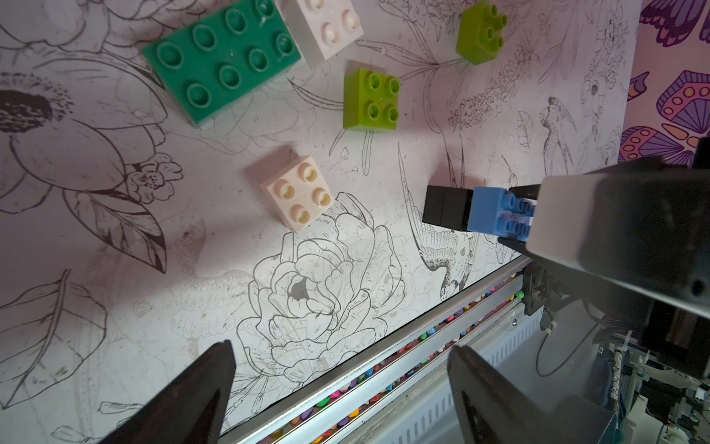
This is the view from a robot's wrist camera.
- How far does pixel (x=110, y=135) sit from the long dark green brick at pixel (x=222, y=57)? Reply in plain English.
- As the crow flies, the long dark green brick at pixel (x=222, y=57) to pixel (x=110, y=135) is 61mm.
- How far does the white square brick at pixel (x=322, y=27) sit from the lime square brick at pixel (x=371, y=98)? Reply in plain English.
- As the crow flies, the lime square brick at pixel (x=371, y=98) to the white square brick at pixel (x=322, y=27) is 44mm.
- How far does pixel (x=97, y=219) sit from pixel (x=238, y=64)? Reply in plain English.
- As the crow flies, pixel (x=238, y=64) to pixel (x=97, y=219) is 94mm.
